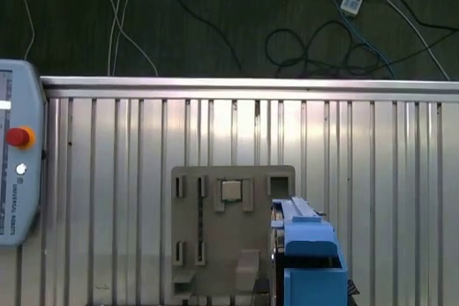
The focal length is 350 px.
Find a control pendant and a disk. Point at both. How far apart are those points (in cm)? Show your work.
Control pendant: pixel (16, 164), depth ≈ 54.9 cm
Disk: pixel (311, 298), depth ≈ 11.1 cm
Gap in the image plane ≈ 42.8 cm
Depth gap = 54.9 - 11.1 = 43.8 cm
Distance = sqrt(gap in the image plane^2 + depth gap^2) = sqrt(42.8^2 + 43.8^2) = 61.2 cm
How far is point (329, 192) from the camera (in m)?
0.603
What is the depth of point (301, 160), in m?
0.603
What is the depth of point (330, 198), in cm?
60.2
